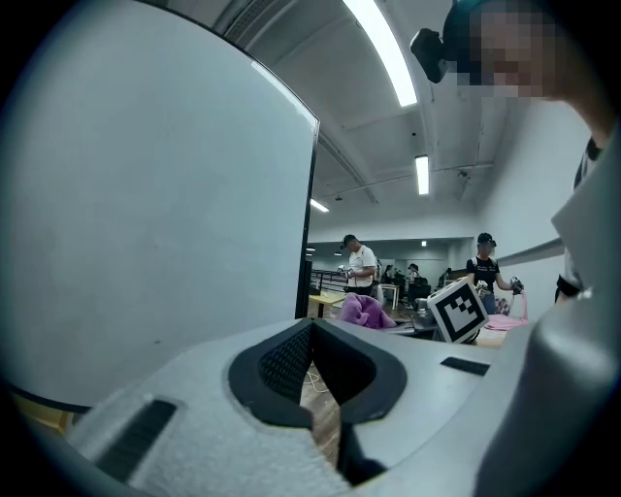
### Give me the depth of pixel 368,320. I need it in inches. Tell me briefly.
Pixel 368,320 sits 8.5 inches from the camera.

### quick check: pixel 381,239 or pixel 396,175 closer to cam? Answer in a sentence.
Weighing pixel 381,239 against pixel 396,175 for camera distance, the nearer is pixel 396,175.

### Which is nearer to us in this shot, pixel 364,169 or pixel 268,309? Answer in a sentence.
Between pixel 364,169 and pixel 268,309, the one closer to the camera is pixel 268,309.

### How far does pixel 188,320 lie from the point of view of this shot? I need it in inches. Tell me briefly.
The camera's distance to pixel 188,320 comes out to 7.9 inches.

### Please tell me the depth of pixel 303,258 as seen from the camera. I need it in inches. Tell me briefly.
The depth of pixel 303,258 is 16.4 inches.

